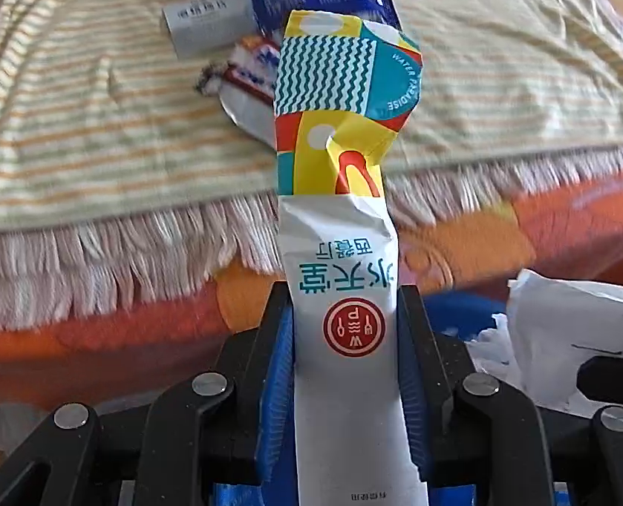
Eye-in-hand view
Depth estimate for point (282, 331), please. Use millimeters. about 105 millimeters
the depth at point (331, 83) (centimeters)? about 12 centimeters
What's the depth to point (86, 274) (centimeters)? about 19 centimeters
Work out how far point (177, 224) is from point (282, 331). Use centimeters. about 12 centimeters
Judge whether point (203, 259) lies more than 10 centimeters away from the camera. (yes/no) yes
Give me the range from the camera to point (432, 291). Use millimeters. about 213 millimeters
